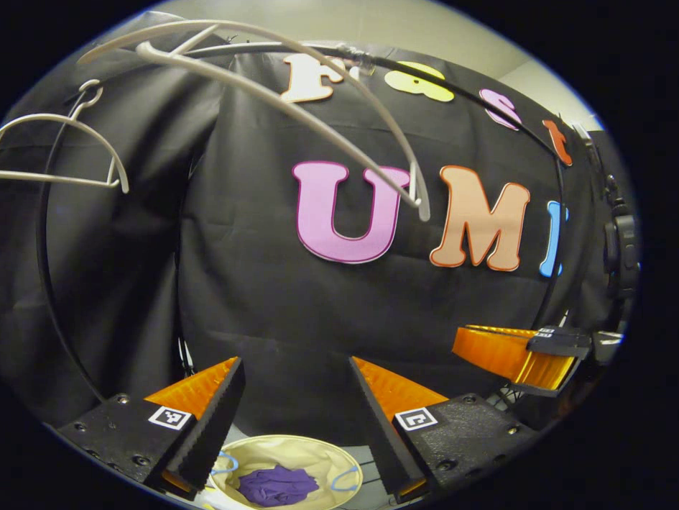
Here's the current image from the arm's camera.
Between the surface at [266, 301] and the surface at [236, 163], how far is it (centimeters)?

46 centimeters

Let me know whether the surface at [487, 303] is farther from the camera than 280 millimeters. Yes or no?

yes

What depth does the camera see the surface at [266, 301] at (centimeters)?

55 centimeters

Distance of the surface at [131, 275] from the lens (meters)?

0.38 meters

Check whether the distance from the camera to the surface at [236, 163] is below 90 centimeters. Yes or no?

yes

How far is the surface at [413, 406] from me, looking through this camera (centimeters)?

8 centimeters

